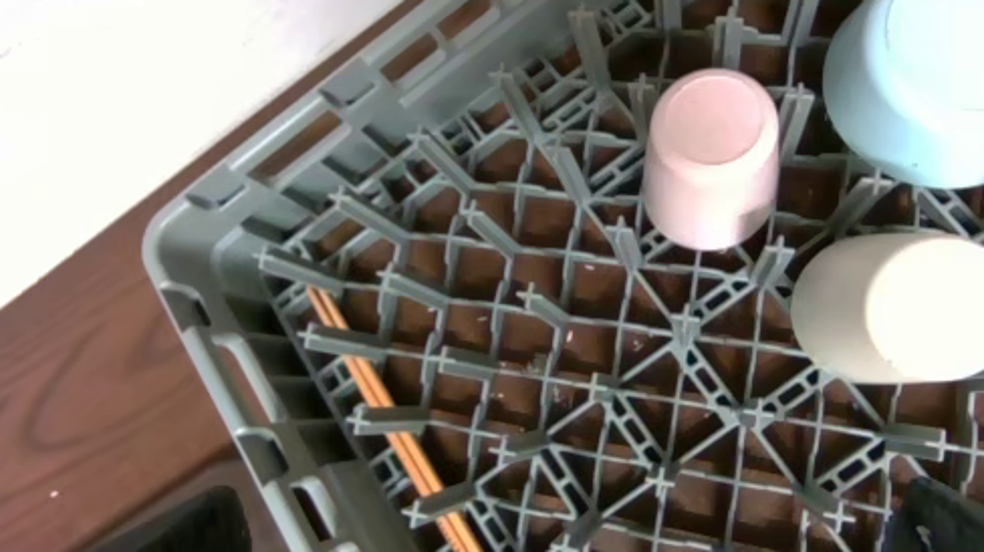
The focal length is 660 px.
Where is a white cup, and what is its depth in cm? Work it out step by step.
Location: (902, 311)
Edge pixels: (905, 234), (905, 381)
Size in the image = 381 - 234 = 147 px
Actual size ≈ 5.8 cm
Distance from the camera = focal length · actual size / size in the image = 660 · 5.8 / 147 = 26.0 cm
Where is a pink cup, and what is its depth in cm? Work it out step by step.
Location: (710, 184)
Edge pixels: (646, 159), (777, 159)
Size in the image = 777 - 646 = 131 px
Actual size ≈ 6.0 cm
Distance from the camera = focal length · actual size / size in the image = 660 · 6.0 / 131 = 30.2 cm
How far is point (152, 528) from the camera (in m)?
0.078
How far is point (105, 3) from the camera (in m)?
0.351
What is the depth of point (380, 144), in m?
0.410
